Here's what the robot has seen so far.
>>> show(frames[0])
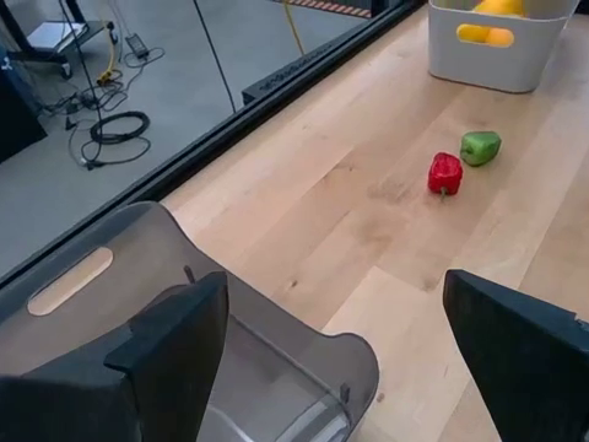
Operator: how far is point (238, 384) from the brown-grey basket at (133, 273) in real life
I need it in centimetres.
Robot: Roughly 11.4 centimetres.
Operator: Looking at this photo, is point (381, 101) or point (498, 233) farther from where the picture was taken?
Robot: It would be point (381, 101).
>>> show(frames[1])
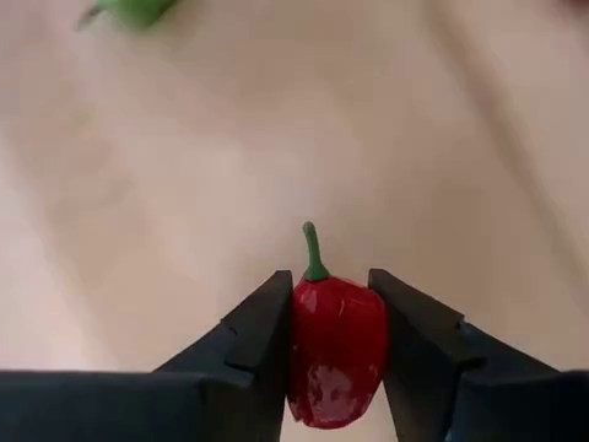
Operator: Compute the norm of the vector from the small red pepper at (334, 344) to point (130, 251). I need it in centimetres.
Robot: The distance is about 11.4 centimetres.
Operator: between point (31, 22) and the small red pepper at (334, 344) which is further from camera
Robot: Point (31, 22) is the farther one.
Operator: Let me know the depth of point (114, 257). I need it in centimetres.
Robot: 16.6 centimetres from the camera.
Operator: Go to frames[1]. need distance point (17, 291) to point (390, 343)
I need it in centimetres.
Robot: Roughly 16.3 centimetres in a straight line.
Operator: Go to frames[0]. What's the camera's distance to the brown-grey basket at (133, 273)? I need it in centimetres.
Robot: It's roughly 29.5 centimetres from the lens.
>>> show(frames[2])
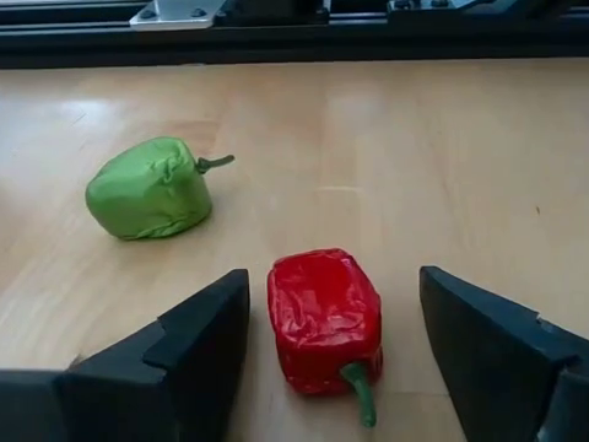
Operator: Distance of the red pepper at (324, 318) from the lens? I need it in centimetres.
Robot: It's 8.6 centimetres away.
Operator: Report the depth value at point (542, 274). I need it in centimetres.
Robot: The camera is 10.8 centimetres from point (542, 274).
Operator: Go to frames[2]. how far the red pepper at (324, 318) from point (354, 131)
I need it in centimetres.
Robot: 10.3 centimetres or so.
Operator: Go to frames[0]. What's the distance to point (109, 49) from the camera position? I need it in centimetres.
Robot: About 279.9 centimetres.
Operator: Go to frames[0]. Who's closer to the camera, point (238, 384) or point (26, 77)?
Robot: Point (238, 384) is in front.
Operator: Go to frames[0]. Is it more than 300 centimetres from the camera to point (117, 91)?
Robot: no
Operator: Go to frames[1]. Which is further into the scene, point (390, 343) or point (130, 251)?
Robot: My answer is point (130, 251).
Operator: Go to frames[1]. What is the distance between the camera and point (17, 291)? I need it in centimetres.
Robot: I'd say 17.0 centimetres.
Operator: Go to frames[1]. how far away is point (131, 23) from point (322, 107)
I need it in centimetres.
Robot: Around 8.7 centimetres, point to point.
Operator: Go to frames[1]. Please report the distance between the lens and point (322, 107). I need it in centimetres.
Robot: Somewhere near 15.8 centimetres.
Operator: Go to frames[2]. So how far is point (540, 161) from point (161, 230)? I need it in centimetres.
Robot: Close to 13.7 centimetres.
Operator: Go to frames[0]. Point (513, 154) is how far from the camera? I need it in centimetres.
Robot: Depth: 37.6 centimetres.
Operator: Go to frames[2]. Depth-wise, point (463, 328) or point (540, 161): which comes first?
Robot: The closer one is point (463, 328).
